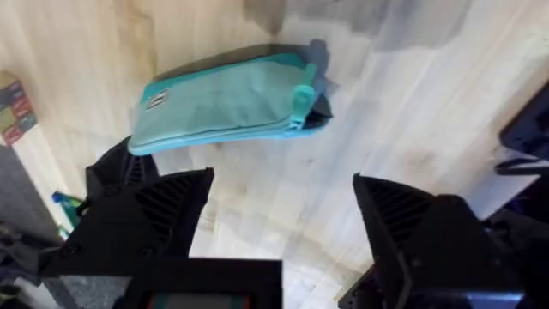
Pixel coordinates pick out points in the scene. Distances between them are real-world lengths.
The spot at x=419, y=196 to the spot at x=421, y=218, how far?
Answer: 0.6 inches.
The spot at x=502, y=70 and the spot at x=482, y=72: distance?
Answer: 0.6 inches.
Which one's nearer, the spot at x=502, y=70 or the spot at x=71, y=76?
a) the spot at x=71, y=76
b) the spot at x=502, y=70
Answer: b
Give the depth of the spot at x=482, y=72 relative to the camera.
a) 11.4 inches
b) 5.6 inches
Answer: a
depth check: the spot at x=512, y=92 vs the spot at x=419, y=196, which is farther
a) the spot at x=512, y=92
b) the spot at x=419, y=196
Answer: a
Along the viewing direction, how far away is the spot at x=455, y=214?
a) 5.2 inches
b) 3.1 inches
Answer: a
